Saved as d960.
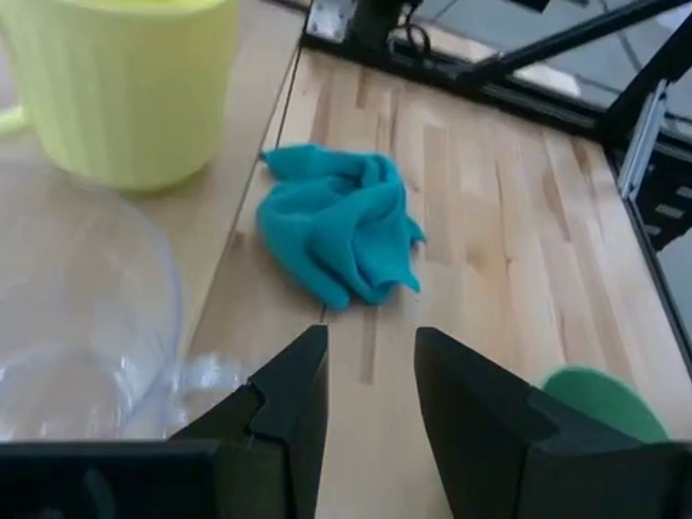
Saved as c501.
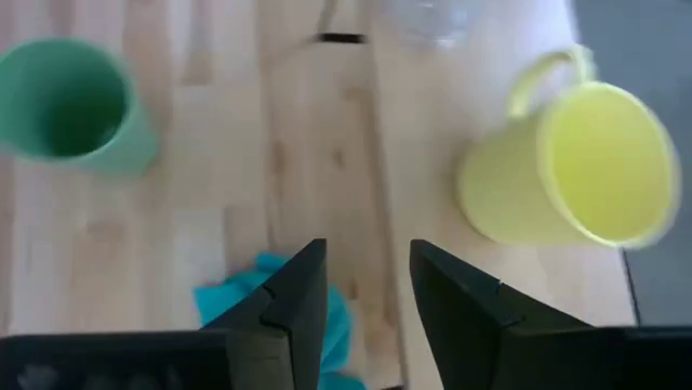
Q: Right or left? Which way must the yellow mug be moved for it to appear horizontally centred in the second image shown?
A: left
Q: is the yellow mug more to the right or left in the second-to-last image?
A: left
